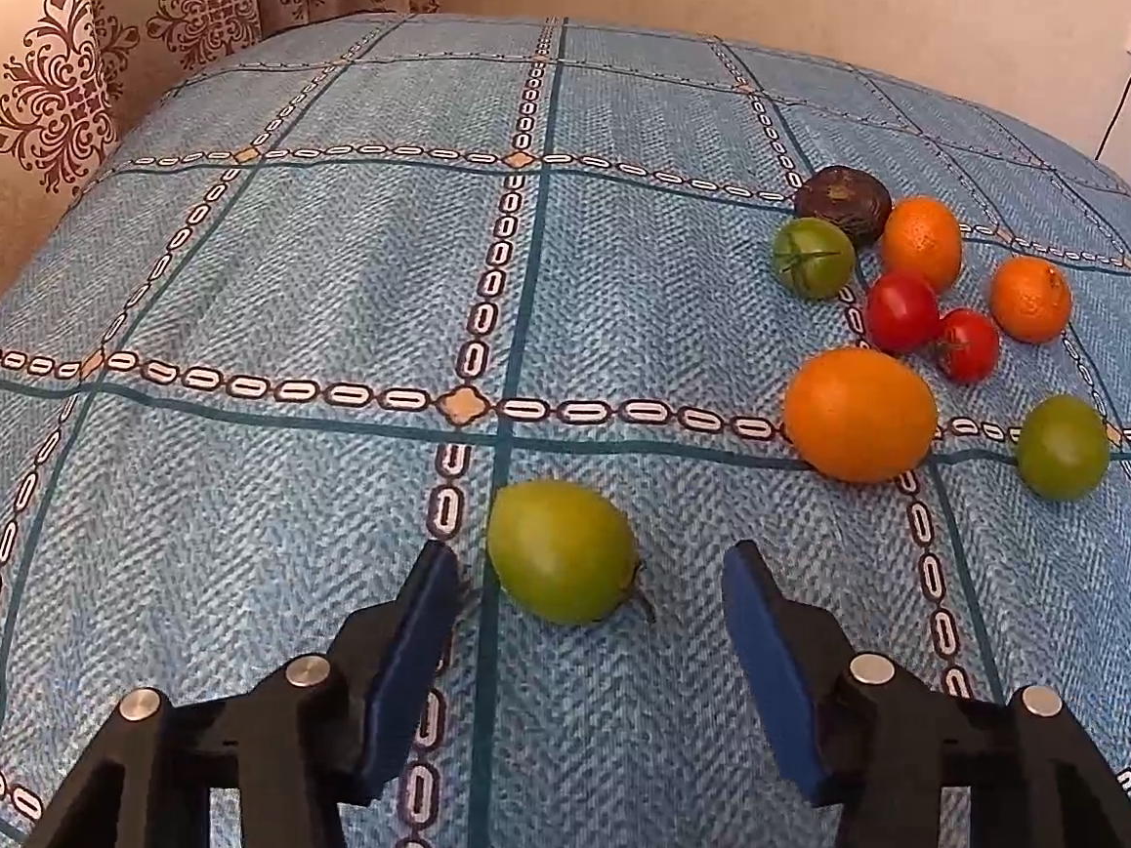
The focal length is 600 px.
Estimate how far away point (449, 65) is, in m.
0.299
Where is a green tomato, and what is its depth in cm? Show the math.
Pixel: (562, 550)
Endpoints: (486, 538), (636, 566)
Size in the image = sqrt((636 - 486)**2 + (566 - 538)**2) = 153 px
True size ~ 3.0 cm
Depth = focal length * true size / size in the image = 600 * 3.0 / 153 = 11.8 cm
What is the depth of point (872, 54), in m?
0.931
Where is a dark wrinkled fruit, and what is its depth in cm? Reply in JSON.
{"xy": [838, 194], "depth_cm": 22.1}
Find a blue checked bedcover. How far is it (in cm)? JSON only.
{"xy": [394, 268], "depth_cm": 18.5}
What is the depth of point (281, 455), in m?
0.139
